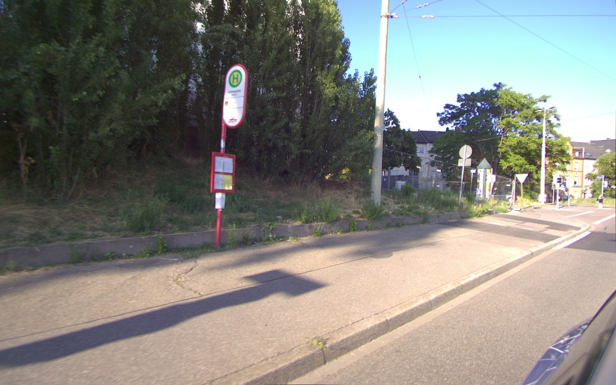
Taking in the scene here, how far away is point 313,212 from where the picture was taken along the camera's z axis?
28.3 feet

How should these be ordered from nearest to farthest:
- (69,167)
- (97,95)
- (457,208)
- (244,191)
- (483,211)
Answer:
(97,95) < (69,167) < (244,191) < (457,208) < (483,211)

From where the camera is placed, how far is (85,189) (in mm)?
6944

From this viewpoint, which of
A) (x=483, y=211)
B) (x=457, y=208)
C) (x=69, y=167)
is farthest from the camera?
(x=483, y=211)

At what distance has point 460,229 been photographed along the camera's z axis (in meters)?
9.98

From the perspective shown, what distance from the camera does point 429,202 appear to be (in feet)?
45.0

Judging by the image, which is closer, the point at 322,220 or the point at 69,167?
the point at 69,167

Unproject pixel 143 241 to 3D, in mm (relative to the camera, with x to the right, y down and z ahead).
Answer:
(-2758, 867, 5487)

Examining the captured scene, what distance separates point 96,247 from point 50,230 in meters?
0.91

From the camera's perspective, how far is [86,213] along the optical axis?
626 centimetres

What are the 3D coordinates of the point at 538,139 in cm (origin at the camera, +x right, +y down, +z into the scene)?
(3386, -690, 4594)

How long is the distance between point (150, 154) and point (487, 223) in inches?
461

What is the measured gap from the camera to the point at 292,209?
29.4 ft

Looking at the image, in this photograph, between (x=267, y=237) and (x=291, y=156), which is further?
(x=291, y=156)

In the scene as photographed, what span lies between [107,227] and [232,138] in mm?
5307

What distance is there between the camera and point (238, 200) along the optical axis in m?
8.36

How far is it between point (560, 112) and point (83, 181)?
61.0 metres

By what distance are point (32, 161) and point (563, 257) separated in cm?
1187

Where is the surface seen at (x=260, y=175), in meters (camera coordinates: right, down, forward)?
(-1.44, -0.42, 10.64)

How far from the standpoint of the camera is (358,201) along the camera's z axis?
11685 mm

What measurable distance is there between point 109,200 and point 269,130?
512 centimetres

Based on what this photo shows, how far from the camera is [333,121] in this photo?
11436 mm

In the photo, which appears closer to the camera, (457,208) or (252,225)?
(252,225)
